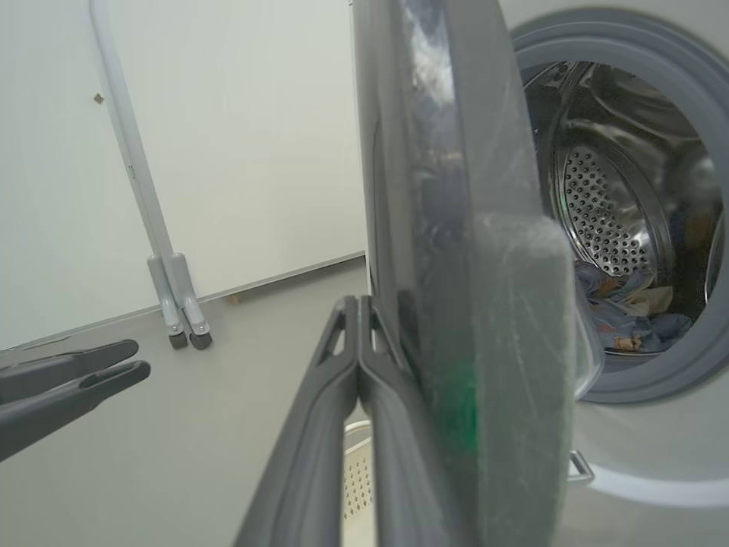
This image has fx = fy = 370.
The estimated depth of pixel (162, 519) from the camera is 23.3 inches.
From the viewpoint of this photo, the wheeled stand near (181, 304) is 45.6 inches away.
From the viewpoint of this photo, pixel (284, 188) is 47.4 inches away.
The distance from the camera to pixel (258, 236) comes out to 47.9 inches.
The distance from the camera to pixel (93, 317) comes out to 42.3 inches.
